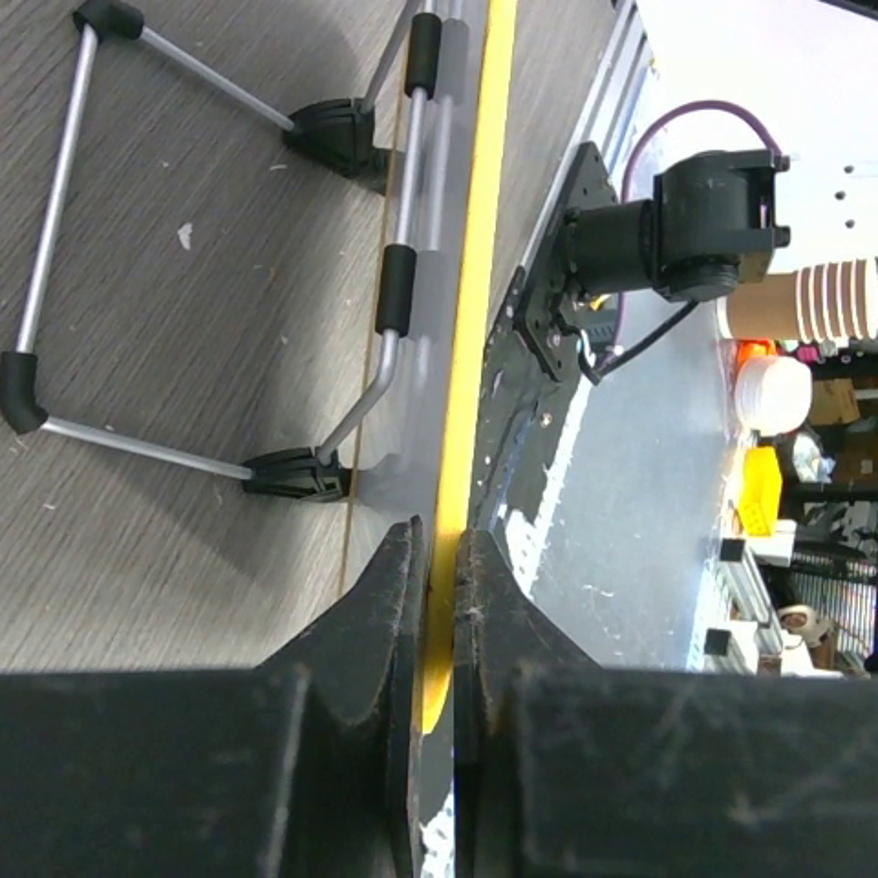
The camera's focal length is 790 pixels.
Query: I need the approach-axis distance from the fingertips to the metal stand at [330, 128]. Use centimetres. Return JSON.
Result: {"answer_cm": 25.2}
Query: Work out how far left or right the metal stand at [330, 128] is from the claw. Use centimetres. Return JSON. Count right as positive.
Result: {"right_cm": -4.9}
